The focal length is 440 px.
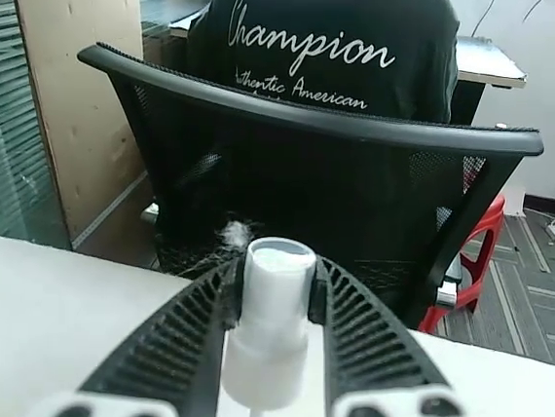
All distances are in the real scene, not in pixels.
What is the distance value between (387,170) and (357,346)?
1.564 ft

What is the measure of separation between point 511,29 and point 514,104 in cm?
34.1

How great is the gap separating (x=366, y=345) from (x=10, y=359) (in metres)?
0.453

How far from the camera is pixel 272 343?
14.1cm

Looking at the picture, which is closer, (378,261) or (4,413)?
(4,413)

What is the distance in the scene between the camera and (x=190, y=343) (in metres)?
0.097

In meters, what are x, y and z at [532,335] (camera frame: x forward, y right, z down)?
(1.532, 0.894, 0.446)

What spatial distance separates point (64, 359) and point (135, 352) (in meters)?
0.411

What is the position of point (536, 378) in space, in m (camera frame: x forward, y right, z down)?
(0.463, 0.276, 0.181)

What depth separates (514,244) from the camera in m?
2.025

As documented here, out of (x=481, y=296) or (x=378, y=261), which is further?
(x=481, y=296)

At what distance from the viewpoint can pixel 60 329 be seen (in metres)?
0.470

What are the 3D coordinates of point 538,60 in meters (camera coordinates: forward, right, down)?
(1.945, 1.163, -0.656)

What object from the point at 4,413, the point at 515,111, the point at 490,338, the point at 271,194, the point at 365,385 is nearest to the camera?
the point at 365,385

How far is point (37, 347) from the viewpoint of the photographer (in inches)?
17.61

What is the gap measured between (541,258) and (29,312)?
206.2cm

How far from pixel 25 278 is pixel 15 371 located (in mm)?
135

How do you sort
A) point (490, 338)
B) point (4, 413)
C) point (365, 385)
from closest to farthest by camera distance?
point (365, 385)
point (4, 413)
point (490, 338)

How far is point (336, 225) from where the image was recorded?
648 millimetres

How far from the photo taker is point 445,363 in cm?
46.0

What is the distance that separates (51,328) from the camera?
469mm

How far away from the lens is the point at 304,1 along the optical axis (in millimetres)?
648
